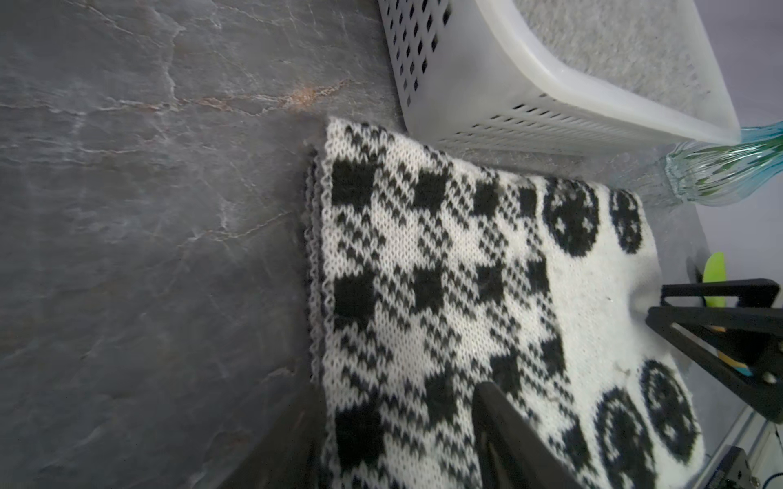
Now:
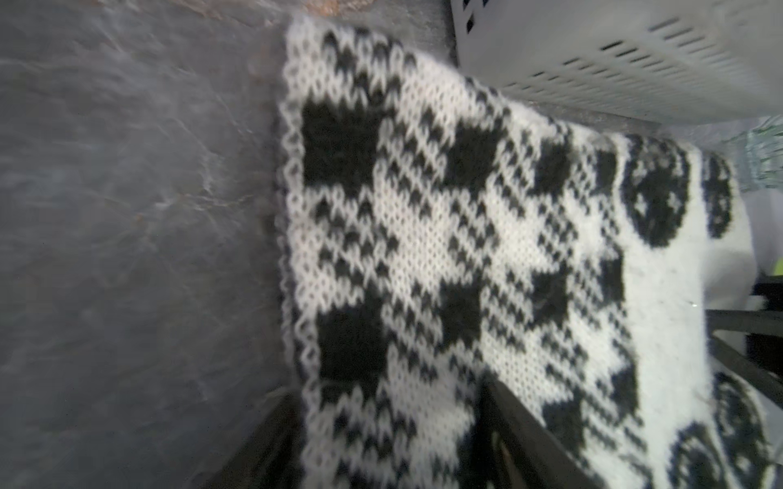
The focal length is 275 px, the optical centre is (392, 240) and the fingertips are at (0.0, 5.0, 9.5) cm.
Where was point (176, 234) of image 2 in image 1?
[203, 259]
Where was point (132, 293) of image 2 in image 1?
[172, 300]
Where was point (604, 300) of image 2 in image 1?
[532, 289]
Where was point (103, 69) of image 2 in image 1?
[155, 151]
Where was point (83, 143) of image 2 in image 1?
[142, 200]
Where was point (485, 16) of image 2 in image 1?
[416, 97]
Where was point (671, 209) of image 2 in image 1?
[585, 229]
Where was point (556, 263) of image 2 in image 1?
[493, 260]
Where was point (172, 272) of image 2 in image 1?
[199, 286]
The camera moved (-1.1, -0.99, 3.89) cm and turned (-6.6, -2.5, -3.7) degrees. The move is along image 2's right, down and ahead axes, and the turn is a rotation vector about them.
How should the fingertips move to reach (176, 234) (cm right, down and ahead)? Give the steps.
Match in image 1: (203, 259)
Lens distortion: small
Without the rotation = (203, 259) rotated by (6.6, 2.5, 3.7) degrees = (220, 216)
Parallax in x = 220 - 176 = 44 px
Pixels from centre = 220 - 392 = -172 px
Depth = (focal length * move right - pixels from centre * move ahead) / parallax = (275 * (-1.1) - (-172) * 3.89) / 44 = (-302.5 - (-669.08)) / 44 = 366.58 / 44 = 8.3 cm
Right of the camera = (x - centre x) * depth / focal length = (176 - 392) * 8.3 / 275 = -6.5 cm
Down from the camera = (y - centre y) * depth / focal length = (234 - 240) * 8.3 / 275 = -0.2 cm
Offset = (right, down, depth) - fingertips = (-6.5, -0.2, 8.3) - (0.0, 5.0, 9.5) = (-6.5, -5.2, -1.2) cm
Between the fingers? no
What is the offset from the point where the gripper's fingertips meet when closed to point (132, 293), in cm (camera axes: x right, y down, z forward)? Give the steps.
Match in image 1: (172, 300)
Lens distortion: small
Without the rotation = (172, 300) rotated by (6.6, 2.5, 3.7) degrees = (192, 253)
Parallax in x = 192 - 132 = 60 px
Pixels from centre = 192 - 392 = -200 px
Depth = (focal length * move right - pixels from centre * move ahead) / parallax = (275 * (-1.1) - (-200) * 3.89) / 60 = (-302.5 - (-778)) / 60 = 475.5 / 60 = 7.9 cm
Right of the camera = (x - centre x) * depth / focal length = (132 - 392) * 7.9 / 275 = -7.5 cm
Down from the camera = (y - centre y) * depth / focal length = (293 - 240) * 7.9 / 275 = 1.5 cm
Offset = (right, down, depth) - fingertips = (-7.5, 1.5, 7.9) - (0.0, 5.0, 9.5) = (-7.5, -3.5, -1.6) cm
Between the fingers? no
